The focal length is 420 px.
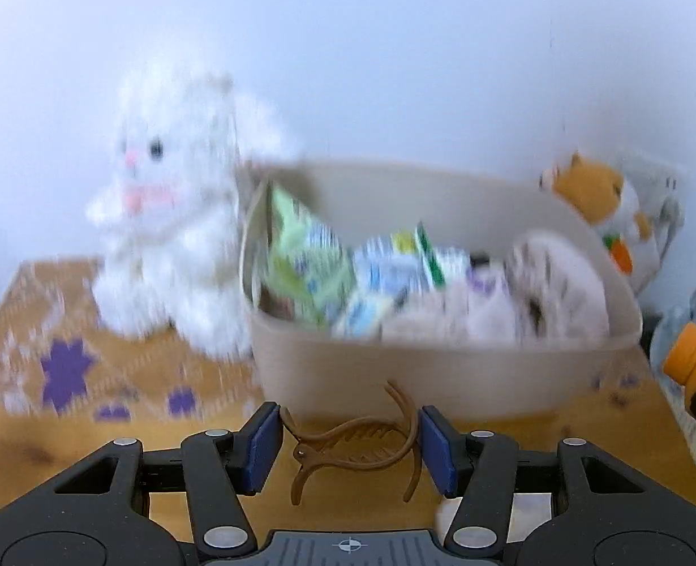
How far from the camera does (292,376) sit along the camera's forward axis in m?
0.272

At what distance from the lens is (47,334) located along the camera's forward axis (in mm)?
354

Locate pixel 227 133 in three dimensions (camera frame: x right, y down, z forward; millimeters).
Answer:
(-86, -108, 284)

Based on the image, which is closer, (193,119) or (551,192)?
(193,119)

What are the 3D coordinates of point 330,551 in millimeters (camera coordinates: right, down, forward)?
(-3, 42, 57)

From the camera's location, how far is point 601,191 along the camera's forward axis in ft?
1.229

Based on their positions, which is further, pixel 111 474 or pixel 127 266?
pixel 127 266

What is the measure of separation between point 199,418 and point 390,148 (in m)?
0.302

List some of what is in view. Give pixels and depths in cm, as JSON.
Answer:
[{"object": "patterned mat", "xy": [58, 356], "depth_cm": 33.8}, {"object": "beige bin", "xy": [409, 379], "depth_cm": 26.7}, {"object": "wooden desk", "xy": [41, 453], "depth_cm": 26.7}, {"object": "white plush rabbit", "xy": [171, 215], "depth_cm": 28.2}]

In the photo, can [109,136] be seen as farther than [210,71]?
Yes

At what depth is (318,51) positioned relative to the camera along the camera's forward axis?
0.327 metres

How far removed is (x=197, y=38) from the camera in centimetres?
30.2

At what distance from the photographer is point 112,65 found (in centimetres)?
30.3

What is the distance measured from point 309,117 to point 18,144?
0.314 m

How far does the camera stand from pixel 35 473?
0.830 ft

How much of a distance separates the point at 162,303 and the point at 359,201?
20.9cm

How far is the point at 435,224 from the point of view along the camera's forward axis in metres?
0.429

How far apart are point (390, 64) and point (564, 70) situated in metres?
0.179
